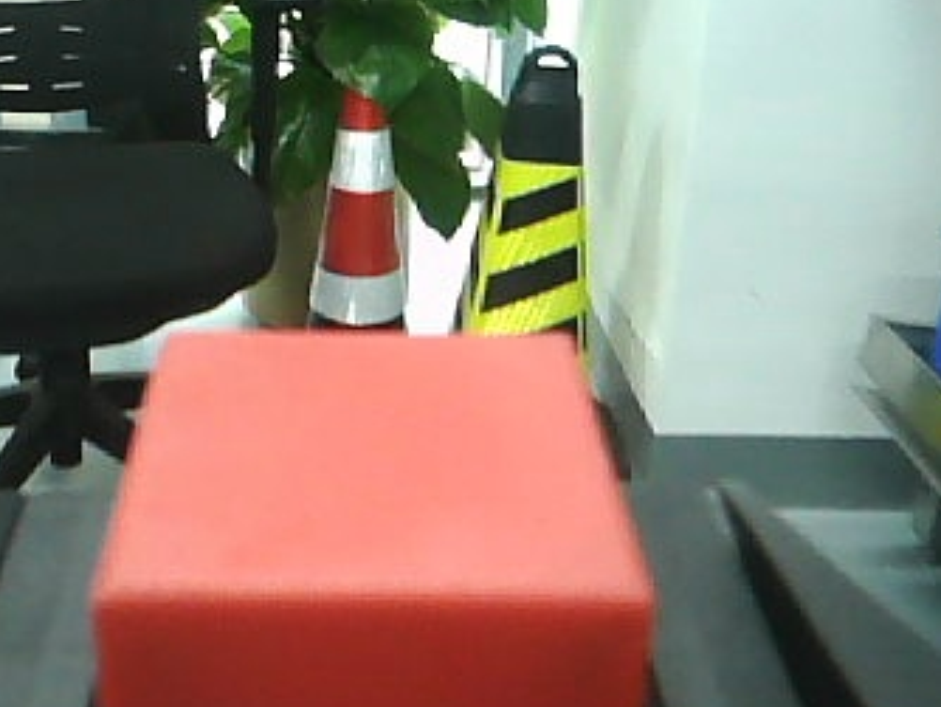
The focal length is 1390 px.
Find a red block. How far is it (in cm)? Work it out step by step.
Position in the image: (370, 598)
Edges: (97, 628), (649, 628)
Span in pixels = 649 − 97 = 552 px
True span ≈ 2.9 cm
Distance = focal length × true span / span in pixels = 1390 × 2.9 / 552 = 7.3 cm
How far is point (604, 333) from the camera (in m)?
2.070
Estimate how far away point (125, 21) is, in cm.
188.7
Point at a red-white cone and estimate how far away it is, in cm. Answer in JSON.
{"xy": [359, 283], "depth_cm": 206.4}
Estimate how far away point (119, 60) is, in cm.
189.5
